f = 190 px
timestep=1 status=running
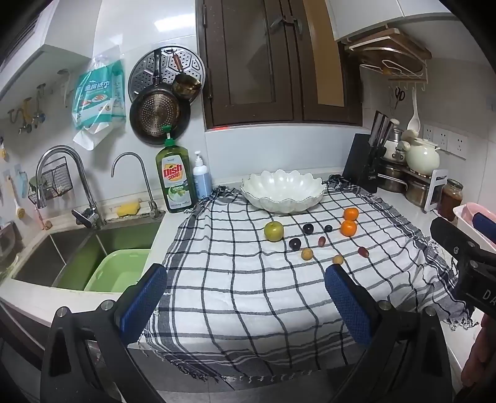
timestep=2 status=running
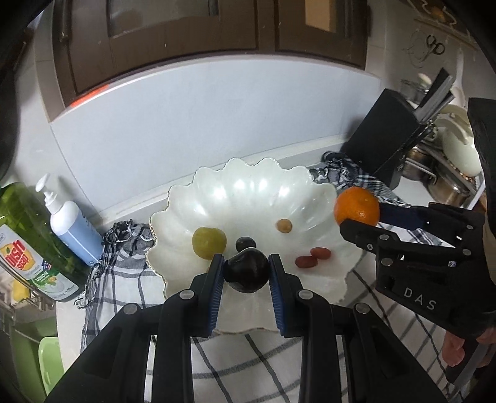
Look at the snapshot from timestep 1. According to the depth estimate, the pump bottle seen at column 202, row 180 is 64 cm from the camera.
